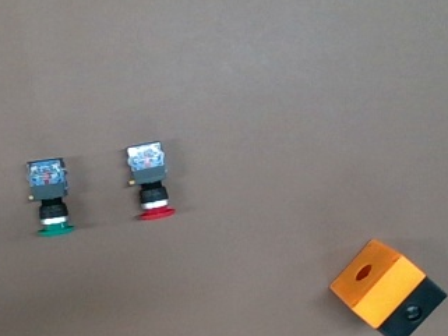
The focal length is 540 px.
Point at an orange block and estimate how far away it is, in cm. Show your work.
Pixel: (378, 279)
Opposite edges: (351, 309), (401, 255)
Size in pixels = √((401 − 351)² + (309 − 255)²) = 74 px
True size ≈ 7.1 cm
Distance = focal length × true size ÷ size in pixels = 540 × 7.1 ÷ 74 = 51.8 cm
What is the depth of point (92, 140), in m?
0.567
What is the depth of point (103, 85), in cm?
55.5
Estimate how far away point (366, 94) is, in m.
0.559
